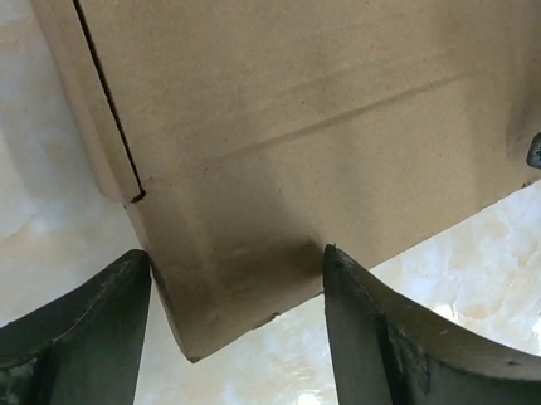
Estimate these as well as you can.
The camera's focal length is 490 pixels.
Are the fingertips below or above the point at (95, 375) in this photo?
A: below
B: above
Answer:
B
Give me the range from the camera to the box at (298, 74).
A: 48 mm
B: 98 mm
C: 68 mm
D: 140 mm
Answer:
D
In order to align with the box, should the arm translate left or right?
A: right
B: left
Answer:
A
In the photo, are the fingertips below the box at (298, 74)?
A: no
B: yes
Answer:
B
